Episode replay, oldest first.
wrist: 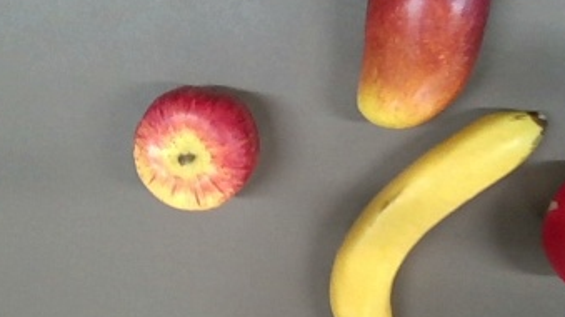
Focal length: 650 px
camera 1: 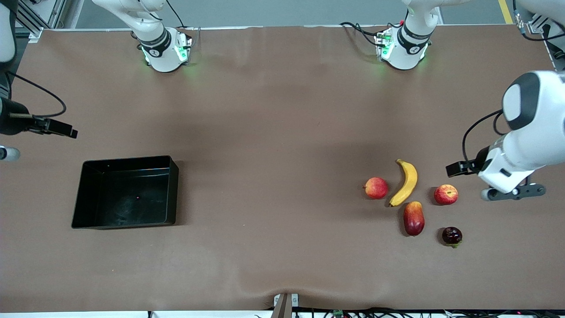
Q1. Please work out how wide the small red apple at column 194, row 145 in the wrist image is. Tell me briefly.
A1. 0.070 m wide.

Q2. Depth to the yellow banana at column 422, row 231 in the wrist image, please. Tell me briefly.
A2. I'd estimate 0.388 m.

